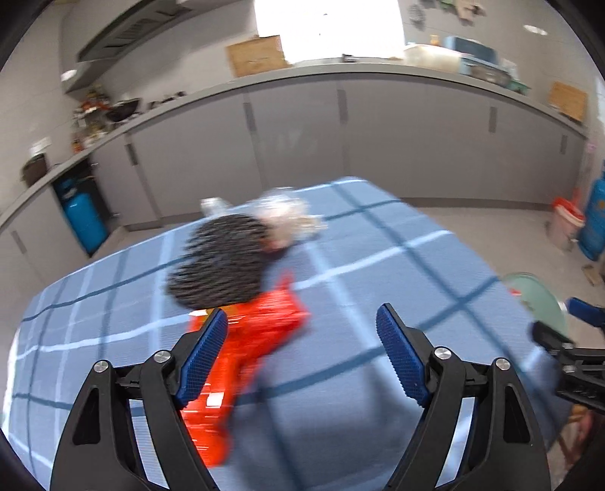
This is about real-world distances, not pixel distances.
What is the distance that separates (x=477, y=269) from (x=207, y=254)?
32.4cm

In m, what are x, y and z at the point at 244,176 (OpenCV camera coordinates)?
(-0.296, -0.385, 1.188)

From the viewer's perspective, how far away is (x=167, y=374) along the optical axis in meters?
0.063

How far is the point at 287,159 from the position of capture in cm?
110.9

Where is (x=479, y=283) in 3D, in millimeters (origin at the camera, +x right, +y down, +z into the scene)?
(209, 41, 211)

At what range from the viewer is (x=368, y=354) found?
185 mm

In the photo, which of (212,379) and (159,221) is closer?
(212,379)

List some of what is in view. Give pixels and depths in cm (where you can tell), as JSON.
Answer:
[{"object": "crumpled red wrapper", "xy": [272, 325], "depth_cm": 18.4}, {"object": "clear plastic bag", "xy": [287, 219]}, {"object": "blue plaid cloth", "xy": [378, 264], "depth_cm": 26.4}]

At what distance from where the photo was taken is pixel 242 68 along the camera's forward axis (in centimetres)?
110.9

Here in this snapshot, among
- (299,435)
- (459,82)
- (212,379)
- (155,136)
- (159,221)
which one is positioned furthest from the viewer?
(159,221)

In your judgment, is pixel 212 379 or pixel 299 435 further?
pixel 212 379

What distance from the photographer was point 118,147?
1067 mm

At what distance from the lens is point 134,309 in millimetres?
253

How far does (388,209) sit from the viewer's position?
351 mm

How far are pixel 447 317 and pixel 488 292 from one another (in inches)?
2.73

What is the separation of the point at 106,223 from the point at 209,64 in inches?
57.63

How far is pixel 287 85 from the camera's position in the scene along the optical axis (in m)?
0.864

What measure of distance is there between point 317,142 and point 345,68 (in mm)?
394
